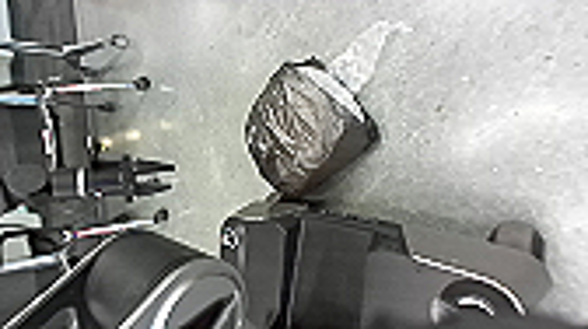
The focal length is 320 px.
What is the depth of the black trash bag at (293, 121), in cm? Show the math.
Physical size ≈ 25.3 cm
Endpoints: (263, 91), (337, 165)
Apparent size = √((337 − 263)² + (165 − 91)²) = 105 px
Distance from the camera = focal length × physical size ÷ apparent size = 320 × 25.3 ÷ 105 = 77.1 cm
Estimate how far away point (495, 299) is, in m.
0.418
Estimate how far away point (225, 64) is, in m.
1.180
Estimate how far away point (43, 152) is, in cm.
134.7
